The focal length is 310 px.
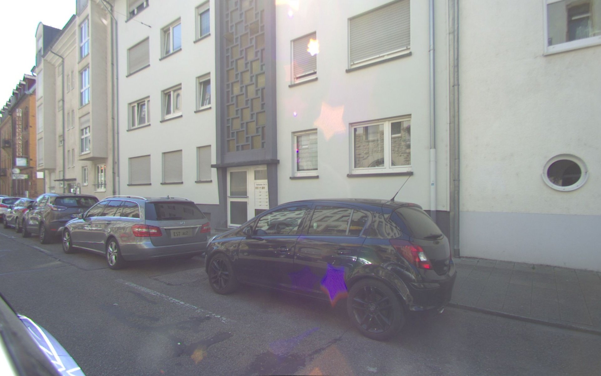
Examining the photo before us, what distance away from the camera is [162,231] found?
608cm

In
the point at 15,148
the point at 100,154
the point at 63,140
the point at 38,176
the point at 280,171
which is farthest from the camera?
the point at 15,148

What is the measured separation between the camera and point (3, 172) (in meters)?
44.1

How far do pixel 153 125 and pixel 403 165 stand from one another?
39.5ft

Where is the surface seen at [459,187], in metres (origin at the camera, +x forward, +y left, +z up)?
(6.68, -3.51, -0.02)

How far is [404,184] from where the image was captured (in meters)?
7.51

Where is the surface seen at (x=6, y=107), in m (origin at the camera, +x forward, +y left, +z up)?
(43.50, 40.27, 10.67)

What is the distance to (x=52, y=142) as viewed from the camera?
25.7 meters

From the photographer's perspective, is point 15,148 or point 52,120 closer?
point 52,120

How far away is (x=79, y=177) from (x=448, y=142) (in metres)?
23.6

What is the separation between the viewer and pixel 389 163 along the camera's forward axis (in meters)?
7.89

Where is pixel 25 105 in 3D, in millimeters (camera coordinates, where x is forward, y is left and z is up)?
(34602, 29911, 8767)

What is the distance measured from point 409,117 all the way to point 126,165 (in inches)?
582

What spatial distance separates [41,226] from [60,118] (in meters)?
19.7

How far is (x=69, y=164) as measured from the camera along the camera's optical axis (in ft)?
77.5

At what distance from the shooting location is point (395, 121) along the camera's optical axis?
25.7 ft

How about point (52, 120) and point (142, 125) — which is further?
point (52, 120)

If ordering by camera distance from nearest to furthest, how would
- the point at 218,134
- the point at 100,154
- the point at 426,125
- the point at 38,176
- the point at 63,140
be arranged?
the point at 426,125
the point at 218,134
the point at 100,154
the point at 63,140
the point at 38,176

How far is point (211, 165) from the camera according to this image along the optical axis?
12.1 meters

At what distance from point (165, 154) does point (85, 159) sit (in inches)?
292

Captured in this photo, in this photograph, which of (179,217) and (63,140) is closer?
(179,217)

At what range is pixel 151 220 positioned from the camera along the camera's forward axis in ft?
19.5

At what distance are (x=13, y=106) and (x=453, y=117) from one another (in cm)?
5332
